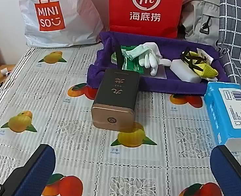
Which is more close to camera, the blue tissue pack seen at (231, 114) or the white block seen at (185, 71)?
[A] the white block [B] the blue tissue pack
B
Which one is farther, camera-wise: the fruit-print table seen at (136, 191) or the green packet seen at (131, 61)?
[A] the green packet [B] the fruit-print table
A
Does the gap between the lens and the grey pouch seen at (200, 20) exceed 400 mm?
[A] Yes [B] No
A
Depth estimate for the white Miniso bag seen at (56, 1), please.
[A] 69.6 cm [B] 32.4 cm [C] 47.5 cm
C
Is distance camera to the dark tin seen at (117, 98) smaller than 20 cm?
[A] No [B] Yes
A
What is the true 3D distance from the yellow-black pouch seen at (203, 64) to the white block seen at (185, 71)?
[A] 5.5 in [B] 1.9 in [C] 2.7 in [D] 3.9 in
B
